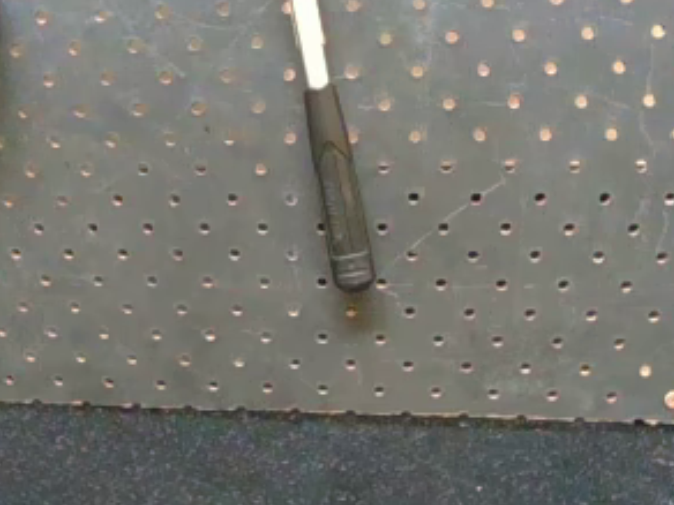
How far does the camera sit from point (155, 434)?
343mm

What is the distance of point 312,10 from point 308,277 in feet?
0.367

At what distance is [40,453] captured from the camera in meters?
0.331

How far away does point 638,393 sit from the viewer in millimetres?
349

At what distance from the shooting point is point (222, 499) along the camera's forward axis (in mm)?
306

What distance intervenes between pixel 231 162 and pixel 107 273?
0.079 metres

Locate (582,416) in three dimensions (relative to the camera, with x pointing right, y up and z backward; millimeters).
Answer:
(111, -75, -352)

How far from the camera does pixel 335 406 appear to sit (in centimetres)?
35.5

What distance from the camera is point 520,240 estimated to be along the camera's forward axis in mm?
331

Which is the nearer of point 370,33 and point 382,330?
point 370,33

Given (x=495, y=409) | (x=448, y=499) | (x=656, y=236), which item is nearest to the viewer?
(x=448, y=499)

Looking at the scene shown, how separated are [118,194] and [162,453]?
0.388ft

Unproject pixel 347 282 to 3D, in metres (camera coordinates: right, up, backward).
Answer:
(0.004, -0.013, -0.331)

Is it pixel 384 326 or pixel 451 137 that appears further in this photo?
pixel 384 326

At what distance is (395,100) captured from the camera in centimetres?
31.7

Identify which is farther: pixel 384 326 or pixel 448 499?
pixel 384 326

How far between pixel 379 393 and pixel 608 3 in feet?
0.611

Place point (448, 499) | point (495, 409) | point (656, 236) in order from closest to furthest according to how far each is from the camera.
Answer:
point (448, 499), point (656, 236), point (495, 409)

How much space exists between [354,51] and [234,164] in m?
0.068

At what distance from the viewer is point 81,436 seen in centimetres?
34.1

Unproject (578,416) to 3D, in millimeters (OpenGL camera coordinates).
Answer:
(109, -75, -352)

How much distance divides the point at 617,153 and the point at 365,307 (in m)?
0.121

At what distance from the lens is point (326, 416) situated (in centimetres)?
35.7
